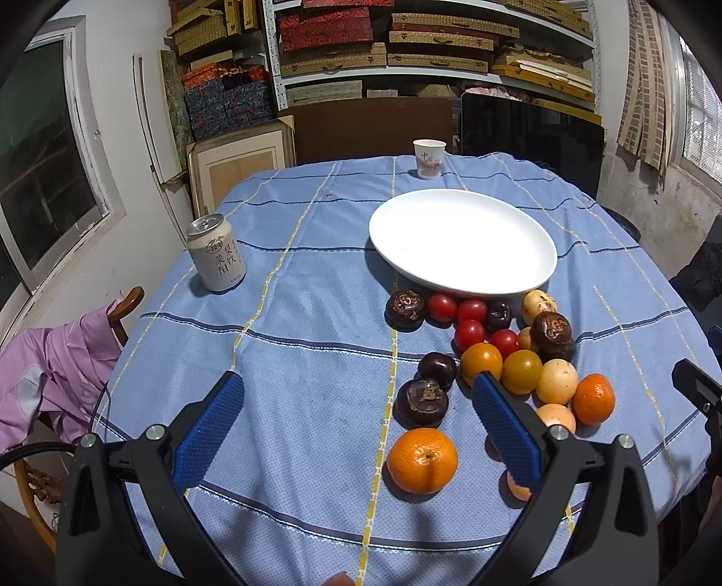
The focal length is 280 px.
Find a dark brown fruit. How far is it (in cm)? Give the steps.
Location: (437, 367)
Edge pixels: (432, 379), (445, 354)
Span in the image = √((445 - 432)² + (379 - 354)²) = 28 px
Actual span ≈ 2.3 cm
Depth = focal length × actual span / span in the image = 280 × 2.3 / 28 = 23.0 cm
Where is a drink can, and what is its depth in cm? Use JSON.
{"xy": [211, 244], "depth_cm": 29.5}
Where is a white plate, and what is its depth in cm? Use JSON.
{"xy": [455, 240], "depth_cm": 36.8}
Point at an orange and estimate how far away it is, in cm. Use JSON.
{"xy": [422, 460], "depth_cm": 14.6}
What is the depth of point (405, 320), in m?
0.265
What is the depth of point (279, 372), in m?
0.244
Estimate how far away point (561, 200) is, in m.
0.460
